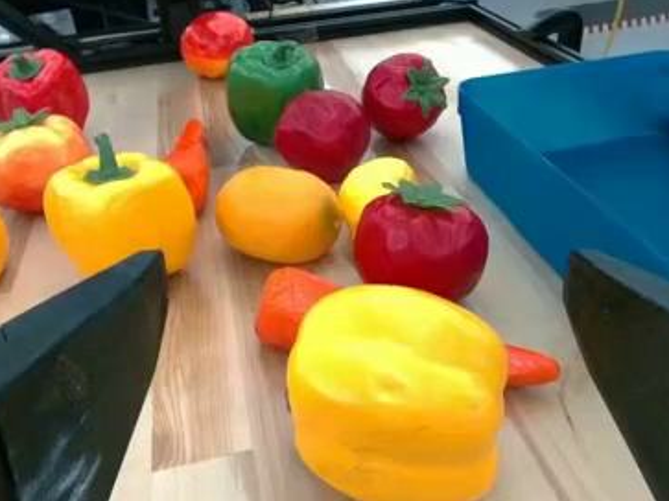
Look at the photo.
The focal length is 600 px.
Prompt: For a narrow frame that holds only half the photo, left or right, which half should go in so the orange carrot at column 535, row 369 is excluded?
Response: Left.

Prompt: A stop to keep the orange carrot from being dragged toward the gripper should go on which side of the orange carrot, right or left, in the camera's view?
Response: Left.

